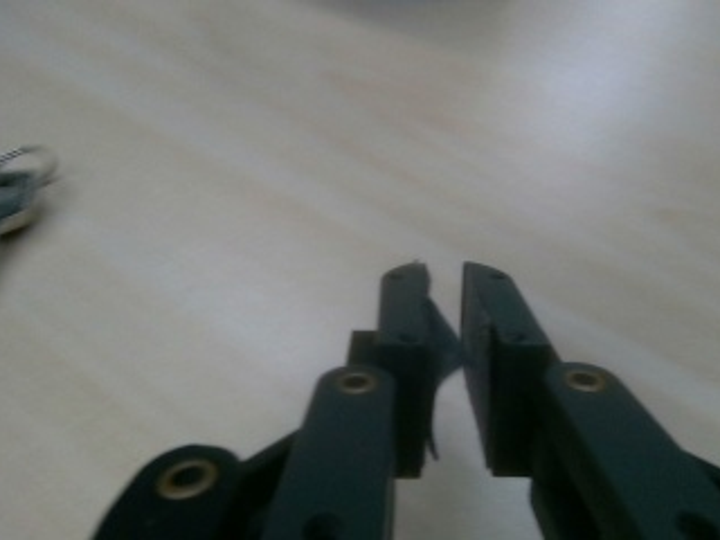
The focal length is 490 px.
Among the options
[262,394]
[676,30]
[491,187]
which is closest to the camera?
[262,394]

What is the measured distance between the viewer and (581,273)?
15.6cm

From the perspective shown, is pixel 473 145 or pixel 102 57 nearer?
pixel 473 145

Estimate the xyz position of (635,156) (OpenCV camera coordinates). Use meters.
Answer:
(0.104, -0.043, 0.177)

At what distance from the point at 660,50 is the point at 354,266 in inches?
6.75

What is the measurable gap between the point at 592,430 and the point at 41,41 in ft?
0.906

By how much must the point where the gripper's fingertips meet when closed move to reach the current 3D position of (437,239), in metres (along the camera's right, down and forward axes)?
(0.009, -0.019, 0.054)

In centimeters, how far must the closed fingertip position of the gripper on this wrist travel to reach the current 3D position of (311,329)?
5.1

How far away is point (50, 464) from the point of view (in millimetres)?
135

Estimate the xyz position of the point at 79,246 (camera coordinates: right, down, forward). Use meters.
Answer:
(-0.095, -0.008, 0.172)

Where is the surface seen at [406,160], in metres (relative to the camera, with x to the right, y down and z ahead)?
(0.018, -0.041, 0.184)

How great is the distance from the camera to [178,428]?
0.453 ft

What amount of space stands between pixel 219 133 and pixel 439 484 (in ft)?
0.493

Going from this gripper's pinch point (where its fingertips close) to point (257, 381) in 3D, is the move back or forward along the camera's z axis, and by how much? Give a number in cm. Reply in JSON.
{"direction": "forward", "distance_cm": 3.1}

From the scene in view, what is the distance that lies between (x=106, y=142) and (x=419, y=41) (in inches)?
5.41

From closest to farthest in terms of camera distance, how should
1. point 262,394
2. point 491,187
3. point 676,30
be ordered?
1. point 262,394
2. point 491,187
3. point 676,30

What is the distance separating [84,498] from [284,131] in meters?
0.137

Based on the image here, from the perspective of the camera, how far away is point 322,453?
5.8cm

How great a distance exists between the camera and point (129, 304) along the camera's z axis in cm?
15.9

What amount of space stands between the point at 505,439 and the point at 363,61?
0.181 m

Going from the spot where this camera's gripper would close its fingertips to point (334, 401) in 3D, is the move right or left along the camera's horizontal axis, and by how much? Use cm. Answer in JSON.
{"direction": "left", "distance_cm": 2.1}

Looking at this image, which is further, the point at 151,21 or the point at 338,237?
the point at 151,21

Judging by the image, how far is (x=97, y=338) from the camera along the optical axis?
0.154 m

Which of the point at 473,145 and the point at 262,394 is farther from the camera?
the point at 473,145

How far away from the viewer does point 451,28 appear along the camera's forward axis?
0.725ft

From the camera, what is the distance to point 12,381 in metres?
0.149

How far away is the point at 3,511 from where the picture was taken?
130 mm
